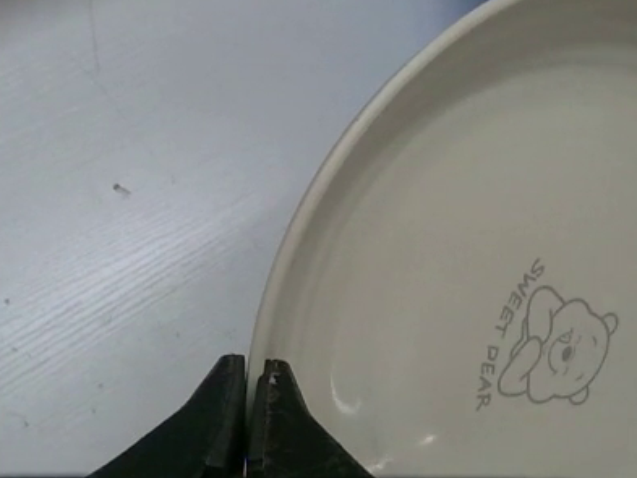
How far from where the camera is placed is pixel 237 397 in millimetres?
113

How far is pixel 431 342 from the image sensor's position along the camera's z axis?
173 mm

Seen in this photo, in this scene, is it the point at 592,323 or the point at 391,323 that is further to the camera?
the point at 592,323

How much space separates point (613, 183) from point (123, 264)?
25.8cm

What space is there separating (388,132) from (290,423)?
0.081m

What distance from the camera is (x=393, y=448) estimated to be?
0.172m

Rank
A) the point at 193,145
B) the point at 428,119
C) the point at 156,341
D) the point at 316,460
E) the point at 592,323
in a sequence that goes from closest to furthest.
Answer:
the point at 316,460, the point at 428,119, the point at 592,323, the point at 156,341, the point at 193,145

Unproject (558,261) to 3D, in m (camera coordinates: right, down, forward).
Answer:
(0.067, 0.007, 0.183)

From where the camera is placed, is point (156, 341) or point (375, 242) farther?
point (156, 341)

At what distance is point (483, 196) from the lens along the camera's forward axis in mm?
171

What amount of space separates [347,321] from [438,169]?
0.147 ft

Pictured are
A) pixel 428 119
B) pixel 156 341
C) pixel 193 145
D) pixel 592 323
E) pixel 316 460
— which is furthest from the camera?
pixel 193 145

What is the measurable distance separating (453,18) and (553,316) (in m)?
0.321

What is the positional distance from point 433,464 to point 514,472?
2.9cm

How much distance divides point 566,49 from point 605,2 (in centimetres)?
1.3

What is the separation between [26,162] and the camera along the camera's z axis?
354mm

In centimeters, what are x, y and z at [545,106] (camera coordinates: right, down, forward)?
(5.9, -3.4, 17.3)

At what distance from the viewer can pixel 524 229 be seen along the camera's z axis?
0.582 feet

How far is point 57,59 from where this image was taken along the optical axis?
0.374 meters

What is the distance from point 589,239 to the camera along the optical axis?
0.185 meters

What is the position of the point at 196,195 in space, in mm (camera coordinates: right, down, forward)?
(-72, -25, 376)

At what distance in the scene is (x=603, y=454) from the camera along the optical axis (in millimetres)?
200

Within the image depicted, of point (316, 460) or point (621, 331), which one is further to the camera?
point (621, 331)
